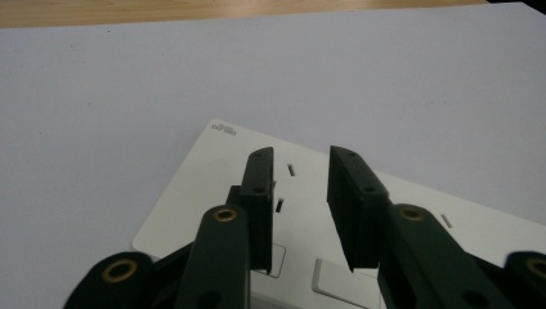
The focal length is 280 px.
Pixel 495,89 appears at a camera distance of 12 inches.
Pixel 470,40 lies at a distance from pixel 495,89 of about 4 inches.
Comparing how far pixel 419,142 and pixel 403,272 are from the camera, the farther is pixel 419,142.
